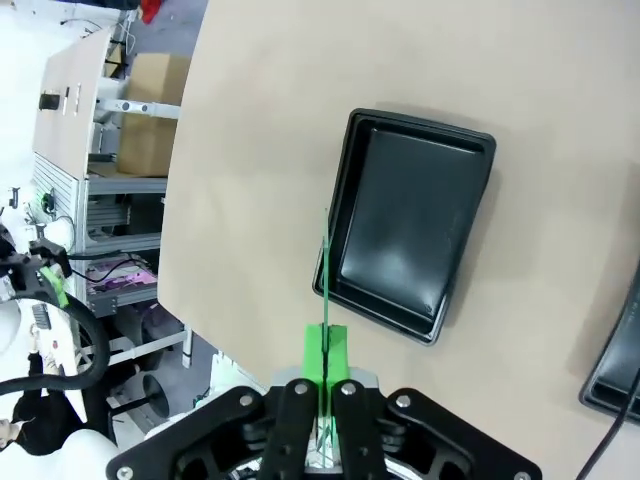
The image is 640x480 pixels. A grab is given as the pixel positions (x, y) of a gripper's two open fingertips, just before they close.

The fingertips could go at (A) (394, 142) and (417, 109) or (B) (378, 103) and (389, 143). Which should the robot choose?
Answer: B

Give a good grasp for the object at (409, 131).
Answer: [[453, 240], [476, 248]]

